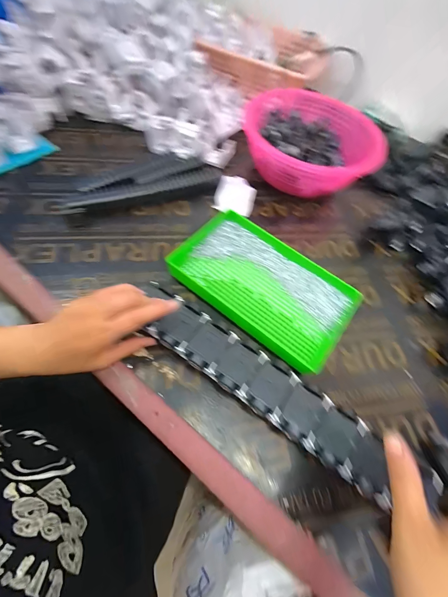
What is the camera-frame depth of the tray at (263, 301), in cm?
38.4
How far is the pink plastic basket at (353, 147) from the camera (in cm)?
50.6
